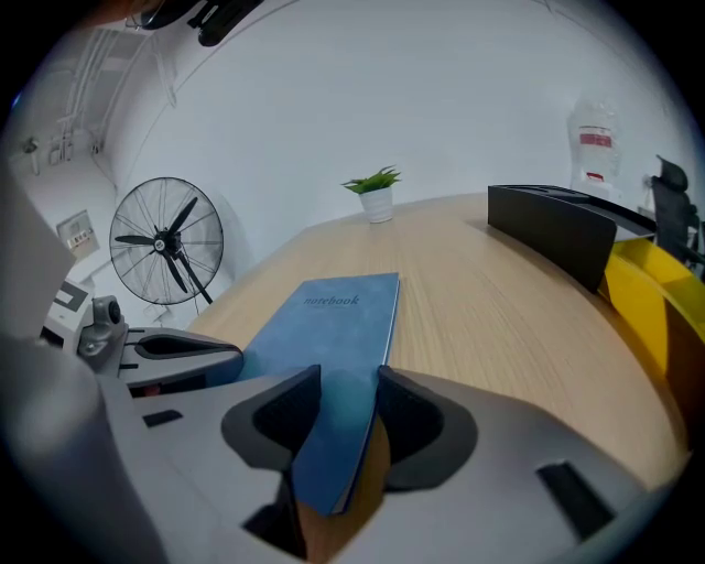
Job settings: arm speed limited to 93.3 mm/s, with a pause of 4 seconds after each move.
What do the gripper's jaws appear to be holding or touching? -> The jaws appear to be gripping the near end of a blue notebook.
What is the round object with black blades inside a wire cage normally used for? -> Blowing air to cool a room
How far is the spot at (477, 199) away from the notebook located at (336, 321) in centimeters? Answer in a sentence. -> A straight line from the spot at (477, 199) to the notebook located at (336, 321) would be 67.8 cm long.
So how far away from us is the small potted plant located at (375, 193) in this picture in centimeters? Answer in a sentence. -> From the viewpoint of this photo, the small potted plant located at (375, 193) is 42.8 cm away.
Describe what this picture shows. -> A gripper reaches over a light wooden table with a blue notebook, a small potted plant, and black and yellow boxes on it, with a black fan by the white wall behind.
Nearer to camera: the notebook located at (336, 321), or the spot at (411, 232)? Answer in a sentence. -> In the depth comparison of the notebook located at (336, 321) and the spot at (411, 232), the closer one is the notebook located at (336, 321).
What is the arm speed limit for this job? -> The arm speed limit is 93.3 mm/s.
